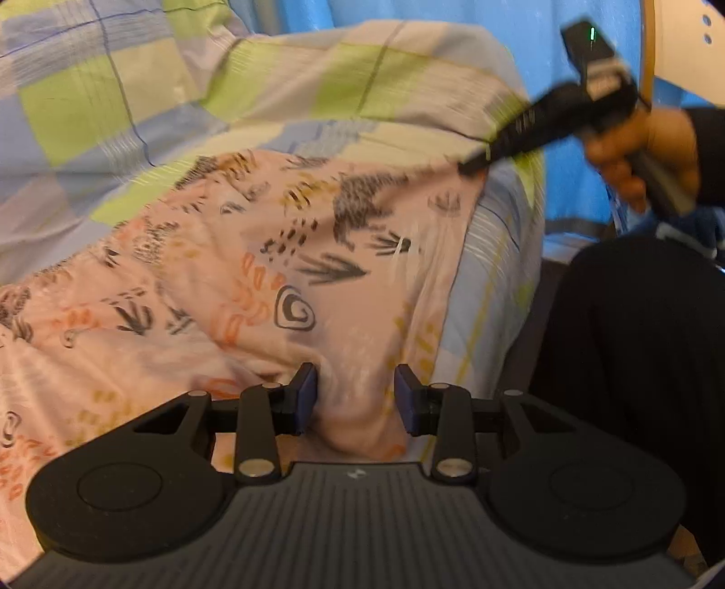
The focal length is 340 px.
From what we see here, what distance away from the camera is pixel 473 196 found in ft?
0.946

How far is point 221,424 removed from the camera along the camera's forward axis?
8.8 centimetres

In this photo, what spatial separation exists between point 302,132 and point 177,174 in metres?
0.190

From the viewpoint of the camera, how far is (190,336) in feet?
0.616

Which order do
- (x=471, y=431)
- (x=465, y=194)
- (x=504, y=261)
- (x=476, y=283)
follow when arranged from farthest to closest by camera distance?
(x=465, y=194) > (x=504, y=261) > (x=476, y=283) > (x=471, y=431)

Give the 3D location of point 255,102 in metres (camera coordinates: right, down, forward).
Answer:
(-0.183, -0.332, 0.514)

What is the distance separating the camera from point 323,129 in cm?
44.4

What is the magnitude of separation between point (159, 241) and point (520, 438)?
302mm

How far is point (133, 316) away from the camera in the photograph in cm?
20.5

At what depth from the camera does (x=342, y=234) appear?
0.255 m

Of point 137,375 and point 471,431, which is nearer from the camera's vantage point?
point 471,431

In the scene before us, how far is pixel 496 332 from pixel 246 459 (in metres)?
0.189

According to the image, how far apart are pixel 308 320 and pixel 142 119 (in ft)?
1.652

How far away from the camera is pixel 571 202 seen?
0.736 metres

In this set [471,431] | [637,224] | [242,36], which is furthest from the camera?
[242,36]

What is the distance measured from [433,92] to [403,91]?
47 millimetres

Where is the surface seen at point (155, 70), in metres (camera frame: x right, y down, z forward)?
(-0.350, -0.377, 0.414)

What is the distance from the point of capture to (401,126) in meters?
0.437

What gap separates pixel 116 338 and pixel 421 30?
53.2 cm

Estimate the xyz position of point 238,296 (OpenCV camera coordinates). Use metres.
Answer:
(-0.078, 0.004, 0.210)

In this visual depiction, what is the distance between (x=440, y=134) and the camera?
0.417m

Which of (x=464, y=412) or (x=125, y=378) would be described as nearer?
(x=464, y=412)

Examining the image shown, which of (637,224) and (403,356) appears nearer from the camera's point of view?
(403,356)
